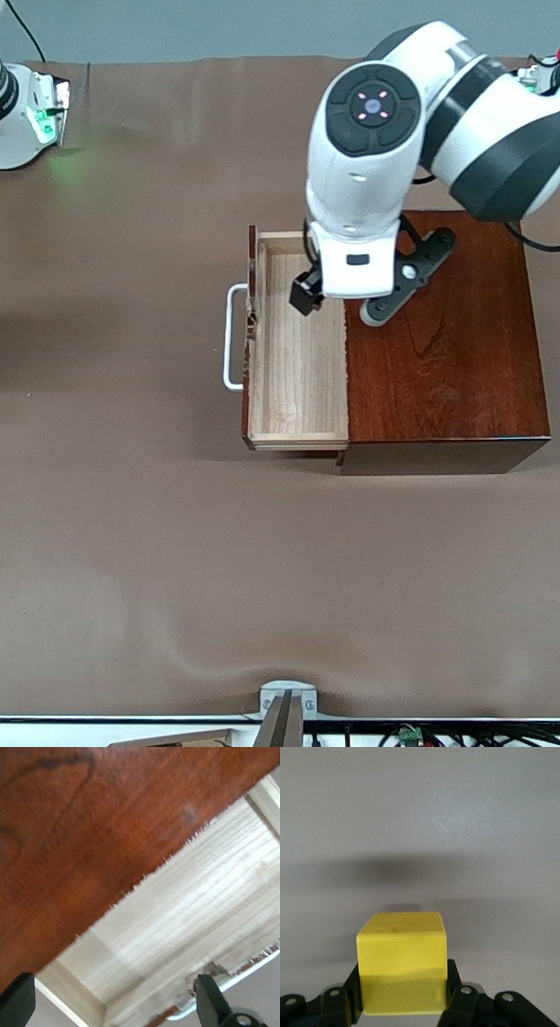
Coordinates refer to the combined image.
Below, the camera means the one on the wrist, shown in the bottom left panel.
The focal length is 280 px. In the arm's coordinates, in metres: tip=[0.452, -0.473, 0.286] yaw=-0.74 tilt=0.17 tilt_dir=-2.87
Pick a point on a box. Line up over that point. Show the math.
Box: pixel (46, 816)
Going straight down, the gripper lands at: (137, 902)
Offset right in the image ≈ -0.066 m
Offset up in the image ≈ 0.102 m
Image right, in the arm's axes = (cos(yaw), sin(yaw)) = (cos(-0.74), sin(-0.74)) = (0.738, -0.674)
Image up, in the arm's axes = (-sin(yaw), cos(yaw)) = (0.674, 0.738)
Move = offset right · image right + offset up · image up = -0.066 · (0.738, -0.674) + 0.102 · (0.674, 0.738) = (0.020, 0.120) m
Goal = tip + move = (0.452, -0.473) + (0.020, 0.120) = (0.472, -0.353) m
Distance to move = √(0.020² + 0.120²) = 0.122 m
Lined up already (within 0.02 m)? 0.122 ≥ 0.02, so no
